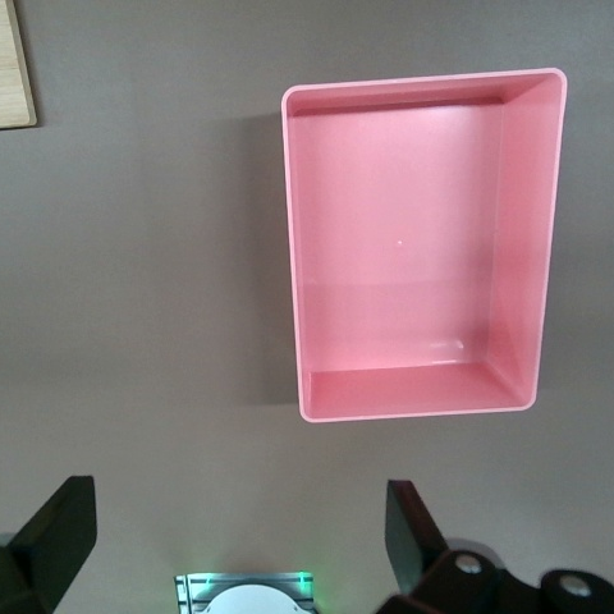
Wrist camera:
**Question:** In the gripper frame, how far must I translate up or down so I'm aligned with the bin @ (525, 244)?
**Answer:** up: 0.085 meters

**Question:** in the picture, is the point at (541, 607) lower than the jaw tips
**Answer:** yep

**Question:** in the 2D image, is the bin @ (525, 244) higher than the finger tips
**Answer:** yep

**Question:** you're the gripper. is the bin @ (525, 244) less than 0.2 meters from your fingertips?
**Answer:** nope

